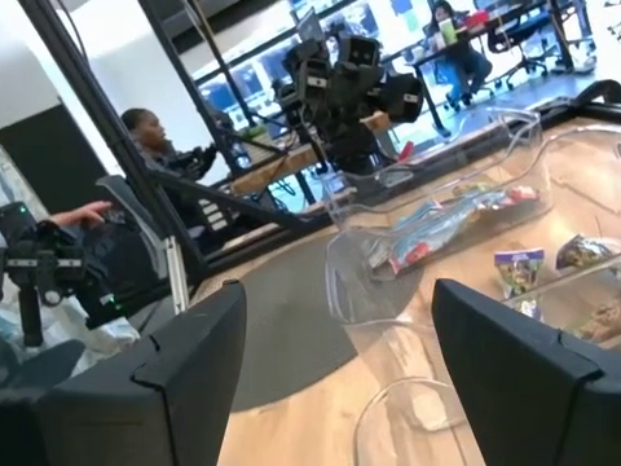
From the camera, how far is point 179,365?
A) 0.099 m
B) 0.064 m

B)

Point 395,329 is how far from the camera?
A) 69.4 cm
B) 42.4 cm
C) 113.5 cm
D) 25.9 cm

D)

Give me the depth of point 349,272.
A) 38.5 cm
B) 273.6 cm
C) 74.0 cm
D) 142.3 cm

A)

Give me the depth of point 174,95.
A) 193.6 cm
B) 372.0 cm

B)

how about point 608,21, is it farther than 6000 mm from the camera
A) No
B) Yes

A)

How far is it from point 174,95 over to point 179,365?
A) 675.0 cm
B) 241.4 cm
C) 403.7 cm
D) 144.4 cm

C)

